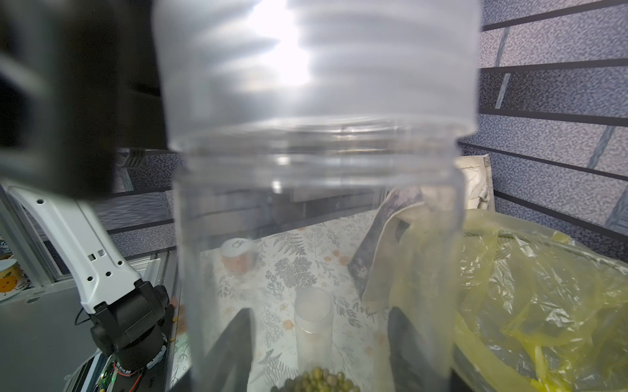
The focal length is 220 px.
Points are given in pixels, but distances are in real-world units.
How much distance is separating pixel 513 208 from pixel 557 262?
0.366 metres

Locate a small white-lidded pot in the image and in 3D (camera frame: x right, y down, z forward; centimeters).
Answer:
(238, 254), at (-4.0, 2.7, 11.3)

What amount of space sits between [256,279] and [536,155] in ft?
2.086

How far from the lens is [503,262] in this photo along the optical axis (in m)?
0.263

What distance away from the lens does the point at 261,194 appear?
4.56 inches

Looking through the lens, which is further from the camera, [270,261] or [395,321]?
[270,261]

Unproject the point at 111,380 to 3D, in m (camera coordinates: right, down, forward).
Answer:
(-0.339, 0.280, 0.361)

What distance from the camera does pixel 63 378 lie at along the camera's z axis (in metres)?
0.366

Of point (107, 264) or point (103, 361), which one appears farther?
point (103, 361)

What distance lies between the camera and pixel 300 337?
0.102 m

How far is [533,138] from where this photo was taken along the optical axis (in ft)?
1.571

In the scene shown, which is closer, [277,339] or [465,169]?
[277,339]

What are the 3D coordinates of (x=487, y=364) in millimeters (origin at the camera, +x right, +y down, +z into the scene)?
(110, 100, 141)

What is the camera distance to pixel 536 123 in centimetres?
47.1

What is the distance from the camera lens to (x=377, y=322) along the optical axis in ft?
0.358

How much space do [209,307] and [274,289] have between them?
3.5cm

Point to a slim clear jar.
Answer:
[316,204]

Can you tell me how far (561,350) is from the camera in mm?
227

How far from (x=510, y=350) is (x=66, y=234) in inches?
22.70
